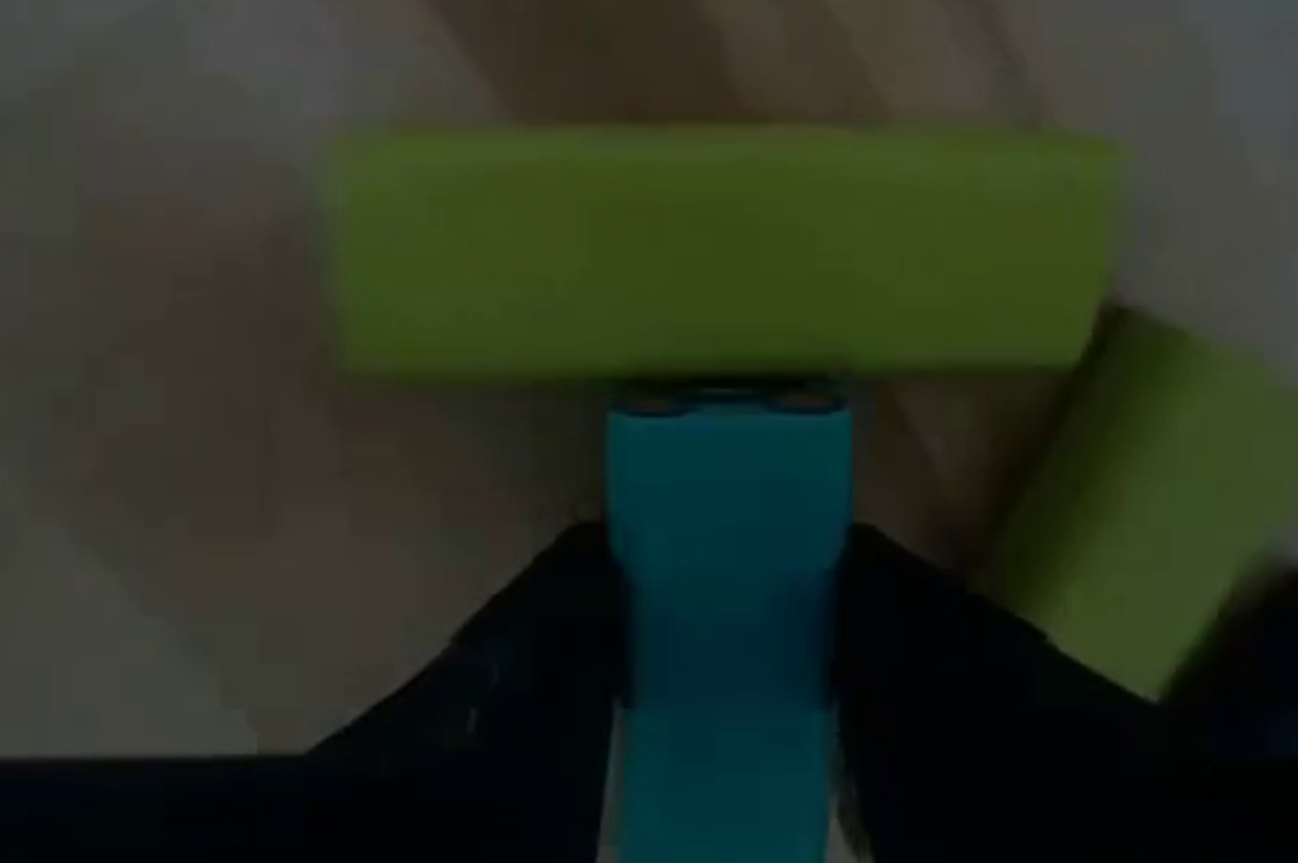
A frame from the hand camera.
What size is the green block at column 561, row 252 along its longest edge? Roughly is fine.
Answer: It measures roughly 8 centimeters.
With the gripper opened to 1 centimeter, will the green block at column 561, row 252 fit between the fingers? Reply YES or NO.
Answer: NO.
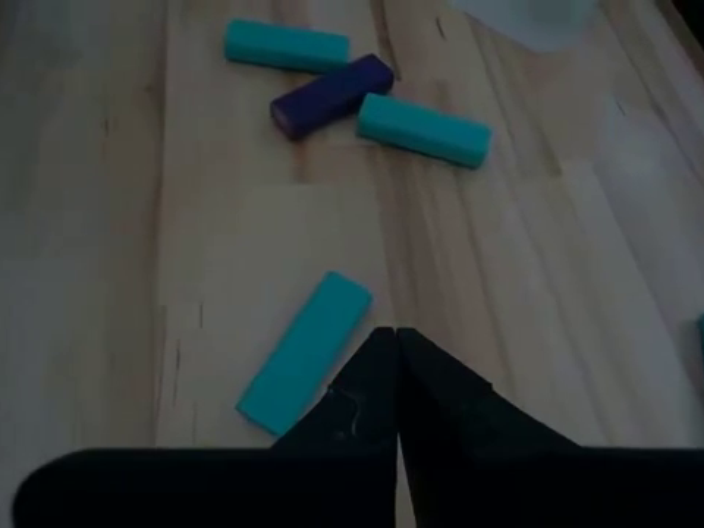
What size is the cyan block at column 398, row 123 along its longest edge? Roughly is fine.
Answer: It measures roughly 8 centimeters.
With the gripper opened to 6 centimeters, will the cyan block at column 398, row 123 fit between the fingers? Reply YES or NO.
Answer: YES.
